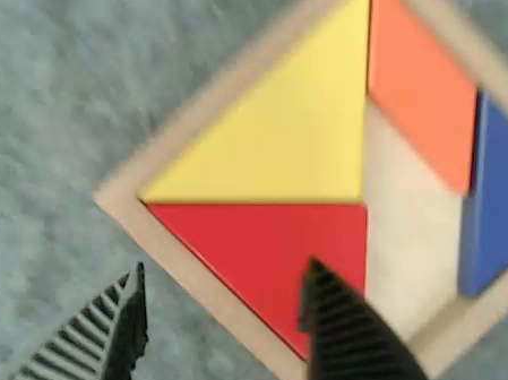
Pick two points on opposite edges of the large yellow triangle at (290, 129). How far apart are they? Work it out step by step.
True size ≈ 4.6 cm
Endpoints: (251, 88), (356, 198)
Apparent size = √((356 - 251)² + (198 - 88)²) = 152 px
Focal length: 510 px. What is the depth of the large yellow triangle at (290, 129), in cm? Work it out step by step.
Distance = focal length · true size / apparent size = 510 · 4.6 / 152 = 15.4 cm
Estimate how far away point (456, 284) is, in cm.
16.4
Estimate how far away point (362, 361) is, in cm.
9.2
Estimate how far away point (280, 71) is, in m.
0.150
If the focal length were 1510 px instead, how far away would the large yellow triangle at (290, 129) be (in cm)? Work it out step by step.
Distance = focal length · true size / apparent size = 1510 · 4.6 / 152 = 45.7 cm
